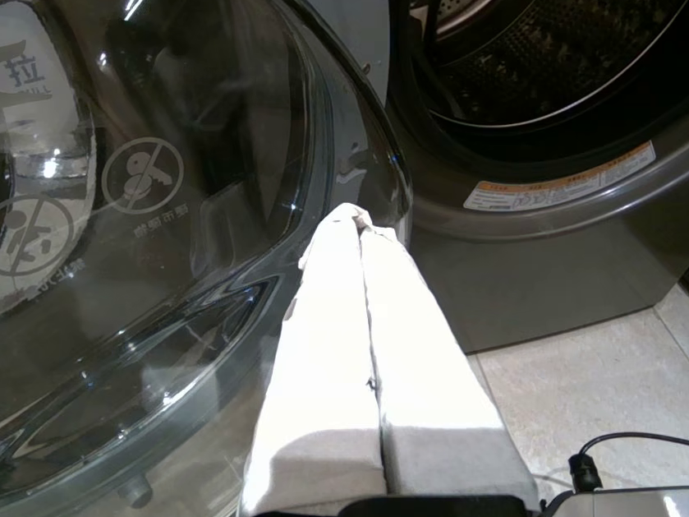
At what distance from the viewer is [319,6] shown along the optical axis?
0.33m

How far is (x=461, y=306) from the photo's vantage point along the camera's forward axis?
804mm

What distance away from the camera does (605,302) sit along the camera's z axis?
92.1 cm

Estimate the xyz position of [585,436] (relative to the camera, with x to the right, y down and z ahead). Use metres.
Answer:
(0.369, 0.276, 0.845)

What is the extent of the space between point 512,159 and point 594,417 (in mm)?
464

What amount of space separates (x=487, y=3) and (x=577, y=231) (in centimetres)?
59.2

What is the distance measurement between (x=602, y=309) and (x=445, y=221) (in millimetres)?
430

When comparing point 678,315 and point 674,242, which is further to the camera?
point 678,315

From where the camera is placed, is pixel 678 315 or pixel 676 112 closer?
pixel 676 112

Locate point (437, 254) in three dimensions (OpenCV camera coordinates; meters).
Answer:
(0.116, -0.005, 0.692)

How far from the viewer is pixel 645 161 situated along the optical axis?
70.2 centimetres

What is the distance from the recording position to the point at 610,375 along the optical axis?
91.6 centimetres

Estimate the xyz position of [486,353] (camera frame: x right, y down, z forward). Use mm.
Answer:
(242, 164, 940)

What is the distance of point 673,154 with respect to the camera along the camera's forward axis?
2.285 feet

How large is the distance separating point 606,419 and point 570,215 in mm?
365

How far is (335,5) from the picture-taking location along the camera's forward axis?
341 mm

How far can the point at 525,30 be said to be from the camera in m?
1.01

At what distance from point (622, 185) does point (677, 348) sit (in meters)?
0.41

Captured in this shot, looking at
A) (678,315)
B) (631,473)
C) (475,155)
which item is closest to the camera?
(475,155)

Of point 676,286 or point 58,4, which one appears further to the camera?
point 676,286

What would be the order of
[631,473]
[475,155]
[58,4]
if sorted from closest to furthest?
[58,4] → [475,155] → [631,473]

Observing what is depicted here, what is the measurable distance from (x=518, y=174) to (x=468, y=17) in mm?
574

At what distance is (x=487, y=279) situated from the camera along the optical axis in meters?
0.76
